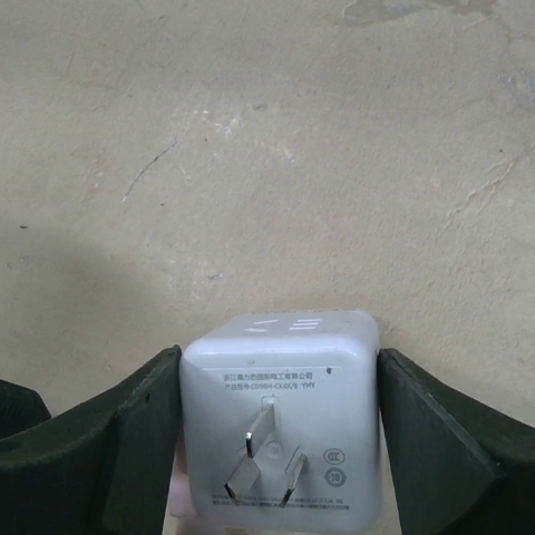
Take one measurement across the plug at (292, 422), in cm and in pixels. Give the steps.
True size ~ 5.3 cm
Opposite edges: (184, 424), (378, 421)
Apparent size = sqrt((378 - 184)**2 + (424 - 421)**2) = 194 px
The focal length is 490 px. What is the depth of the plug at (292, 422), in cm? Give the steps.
Depth = focal length * true size / apparent size = 490 * 5.3 / 194 = 13.4 cm
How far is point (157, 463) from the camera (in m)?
0.116
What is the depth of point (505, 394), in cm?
18.7
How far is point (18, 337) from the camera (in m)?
0.214
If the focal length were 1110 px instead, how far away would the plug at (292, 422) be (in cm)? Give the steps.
Depth = focal length * true size / apparent size = 1110 * 5.3 / 194 = 30.3 cm
